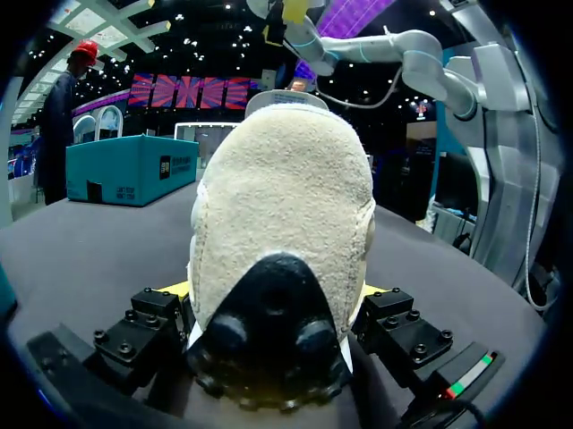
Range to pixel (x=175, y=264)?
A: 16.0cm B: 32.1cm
A
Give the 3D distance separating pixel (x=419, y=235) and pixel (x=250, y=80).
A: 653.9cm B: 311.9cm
A
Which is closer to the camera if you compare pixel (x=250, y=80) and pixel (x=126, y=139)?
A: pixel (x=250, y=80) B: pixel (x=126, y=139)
B
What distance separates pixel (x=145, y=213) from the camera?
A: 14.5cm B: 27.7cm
B
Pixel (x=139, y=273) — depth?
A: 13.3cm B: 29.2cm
A
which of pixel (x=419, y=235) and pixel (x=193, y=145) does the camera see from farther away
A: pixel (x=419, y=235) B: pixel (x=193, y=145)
B
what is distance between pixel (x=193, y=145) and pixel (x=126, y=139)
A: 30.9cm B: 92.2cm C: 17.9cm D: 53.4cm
A
